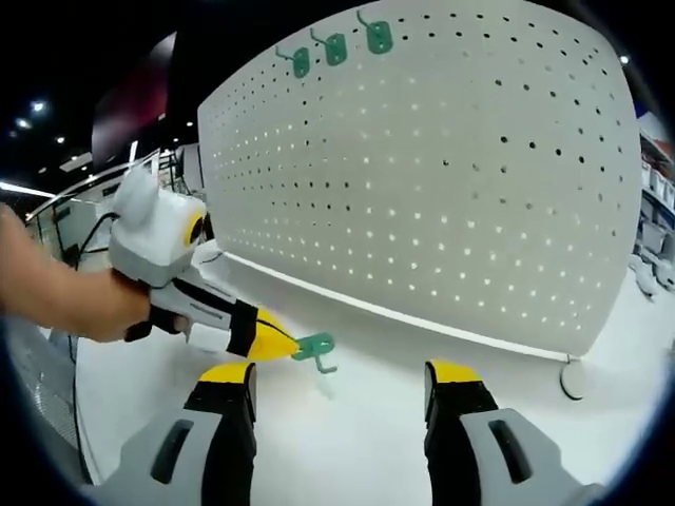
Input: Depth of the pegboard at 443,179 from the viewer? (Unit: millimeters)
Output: It's roughly 169 millimeters from the lens.
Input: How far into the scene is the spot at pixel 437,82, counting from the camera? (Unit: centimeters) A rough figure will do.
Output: The spot at pixel 437,82 sits about 13 centimeters away.
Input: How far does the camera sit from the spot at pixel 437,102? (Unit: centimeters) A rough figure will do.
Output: The camera is 14 centimeters from the spot at pixel 437,102.
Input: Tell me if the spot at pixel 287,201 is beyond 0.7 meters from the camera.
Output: no
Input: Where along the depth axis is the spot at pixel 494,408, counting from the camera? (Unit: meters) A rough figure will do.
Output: 0.05 meters or so.
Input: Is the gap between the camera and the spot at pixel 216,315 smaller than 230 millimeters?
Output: yes
